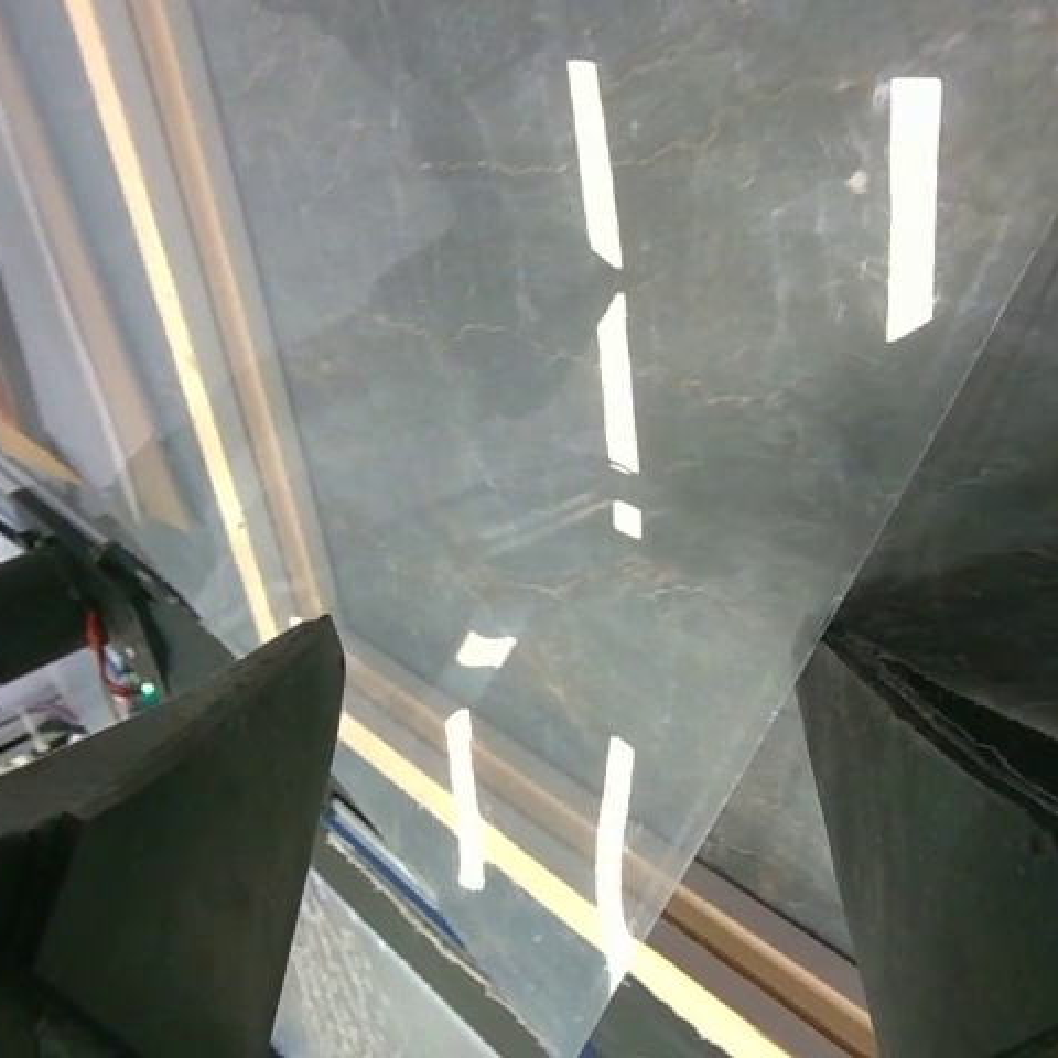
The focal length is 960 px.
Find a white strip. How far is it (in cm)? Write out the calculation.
Pixel: (911, 89)
Opposite edges: (913, 329), (915, 78)
Apparent size = √((915 - 913)² + (329 - 78)²) = 251 px
Real size ≈ 2.9 cm
Depth = focal length · real size / apparent size = 960 · 2.9 / 251 = 11.1 cm
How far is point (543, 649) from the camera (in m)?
0.214
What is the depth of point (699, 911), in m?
0.209
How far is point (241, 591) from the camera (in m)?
0.353
